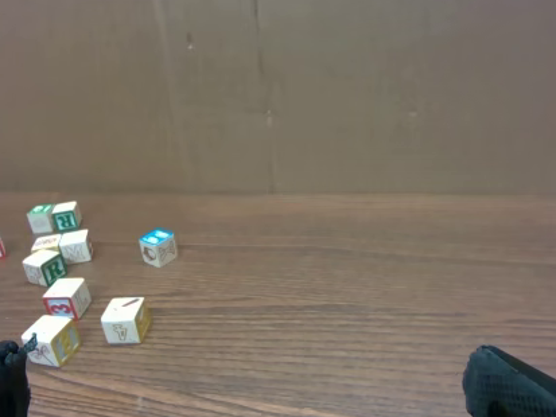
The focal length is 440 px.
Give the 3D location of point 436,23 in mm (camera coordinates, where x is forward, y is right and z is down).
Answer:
(514, 184, -215)

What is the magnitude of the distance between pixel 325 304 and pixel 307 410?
11.9 cm

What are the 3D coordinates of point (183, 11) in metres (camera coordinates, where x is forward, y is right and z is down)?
(0.576, -0.126, -0.264)

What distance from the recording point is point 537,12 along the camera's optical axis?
48.7cm

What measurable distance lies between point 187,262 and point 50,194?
15.40 inches

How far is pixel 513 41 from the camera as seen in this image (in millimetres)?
503

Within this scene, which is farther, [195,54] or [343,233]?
[195,54]

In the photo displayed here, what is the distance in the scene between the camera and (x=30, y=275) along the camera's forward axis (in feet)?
1.56

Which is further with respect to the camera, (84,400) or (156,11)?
(156,11)

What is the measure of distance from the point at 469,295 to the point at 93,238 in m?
0.45

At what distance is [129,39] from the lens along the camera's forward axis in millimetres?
613

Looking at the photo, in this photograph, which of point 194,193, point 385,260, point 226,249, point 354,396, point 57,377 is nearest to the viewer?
point 354,396

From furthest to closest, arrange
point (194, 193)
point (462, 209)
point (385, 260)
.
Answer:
point (194, 193)
point (462, 209)
point (385, 260)

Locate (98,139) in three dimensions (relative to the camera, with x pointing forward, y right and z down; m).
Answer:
(0.706, -0.296, -0.115)

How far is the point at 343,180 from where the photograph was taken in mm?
626

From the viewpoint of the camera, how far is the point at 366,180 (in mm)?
618

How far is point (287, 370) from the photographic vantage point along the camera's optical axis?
0.34 m

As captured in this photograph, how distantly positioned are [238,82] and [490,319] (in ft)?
1.38

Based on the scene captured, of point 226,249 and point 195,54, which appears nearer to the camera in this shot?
point 226,249

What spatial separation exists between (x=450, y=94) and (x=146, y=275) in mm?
422

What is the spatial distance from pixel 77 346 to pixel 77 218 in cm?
26.9

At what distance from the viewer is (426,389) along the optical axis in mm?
314

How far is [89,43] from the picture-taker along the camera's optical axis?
2.081ft
